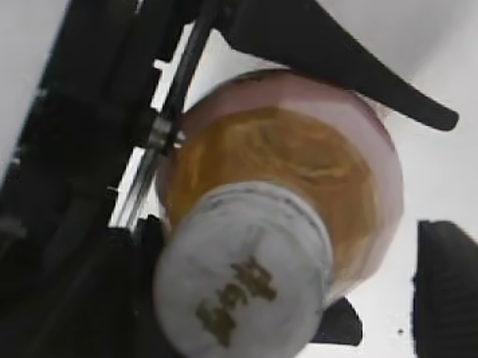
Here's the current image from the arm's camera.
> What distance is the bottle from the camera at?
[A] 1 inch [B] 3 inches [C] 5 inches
[C]
